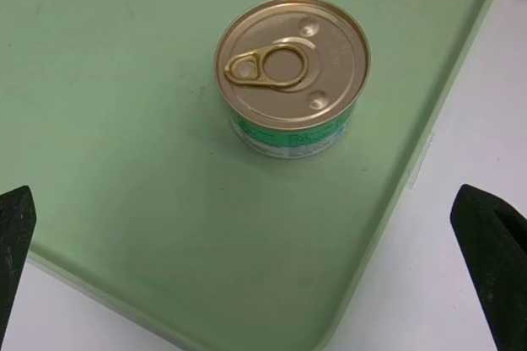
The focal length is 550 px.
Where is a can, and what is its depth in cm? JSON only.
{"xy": [293, 51], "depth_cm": 23.9}
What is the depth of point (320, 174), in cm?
25.7
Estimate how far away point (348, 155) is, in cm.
25.7
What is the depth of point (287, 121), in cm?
23.0
